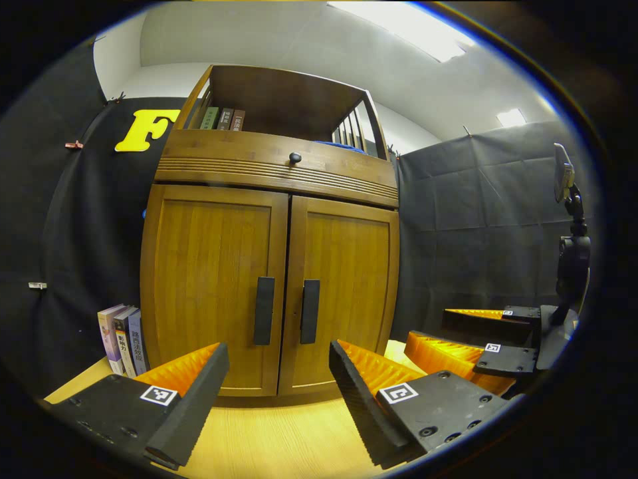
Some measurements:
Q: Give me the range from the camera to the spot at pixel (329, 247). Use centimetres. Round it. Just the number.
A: 45
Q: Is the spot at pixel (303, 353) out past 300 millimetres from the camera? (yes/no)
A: yes
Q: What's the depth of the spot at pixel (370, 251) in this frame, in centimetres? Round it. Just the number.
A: 49
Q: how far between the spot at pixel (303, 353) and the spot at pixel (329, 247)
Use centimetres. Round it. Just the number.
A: 27
